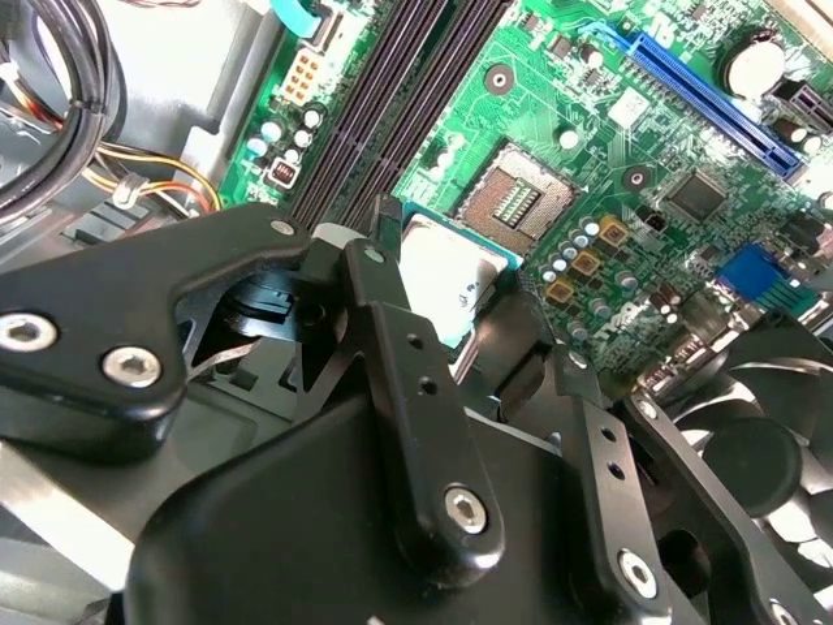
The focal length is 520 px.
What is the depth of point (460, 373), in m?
0.254
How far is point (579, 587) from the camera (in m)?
0.070
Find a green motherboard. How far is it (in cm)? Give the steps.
Position in the image: (588, 149)
Edges: (500, 24), (812, 310)
Size in pixels = sqrt((812 - 500)^2 + (310 - 24)^2) = 423 px
Physical size ≈ 17.9 cm
Depth = focal length * physical size / size in pixels = 520 * 17.9 / 423 = 22.0 cm
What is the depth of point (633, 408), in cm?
12.2
